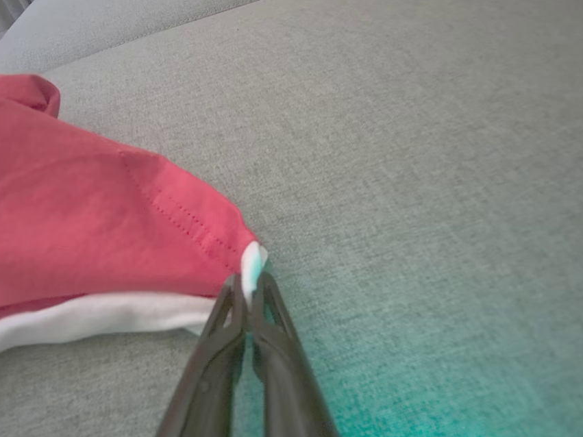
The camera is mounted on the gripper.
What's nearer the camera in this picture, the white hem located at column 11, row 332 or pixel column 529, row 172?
white hem located at column 11, row 332
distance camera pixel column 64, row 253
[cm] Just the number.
9.2
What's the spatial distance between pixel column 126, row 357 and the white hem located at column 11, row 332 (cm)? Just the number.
3.7
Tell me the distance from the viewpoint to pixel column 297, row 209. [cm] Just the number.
12.0
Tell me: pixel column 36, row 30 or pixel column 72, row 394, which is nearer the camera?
pixel column 72, row 394
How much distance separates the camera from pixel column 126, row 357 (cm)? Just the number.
8.8
